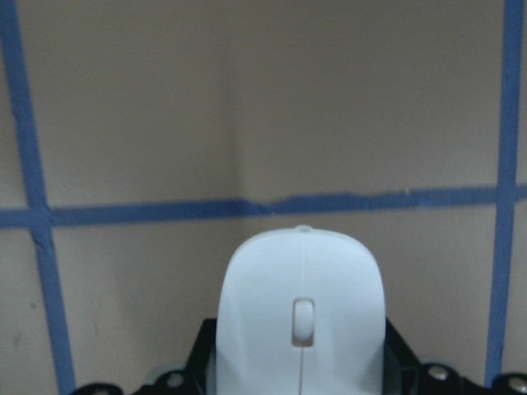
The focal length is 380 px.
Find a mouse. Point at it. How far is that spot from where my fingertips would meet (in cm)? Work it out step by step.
Where the fingertips would meet: pixel (293, 335), depth: about 16.0 cm
Mouse: pixel (300, 328), depth: about 13.1 cm
Forward = object depth - fingertip depth = 13.1 - 16.0 = -2.9 cm
Right of the fingertips: about 0.0 cm
Down from the fingertips: about -1.3 cm
Straight-line distance = sqrt(forward^2 + right^2 + down^2) = sqrt((-2.9)^2 + 0.0^2 + (-1.3)^2) = 3.2 cm
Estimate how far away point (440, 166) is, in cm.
19.7
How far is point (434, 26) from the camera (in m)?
0.185
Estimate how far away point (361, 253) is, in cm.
13.7
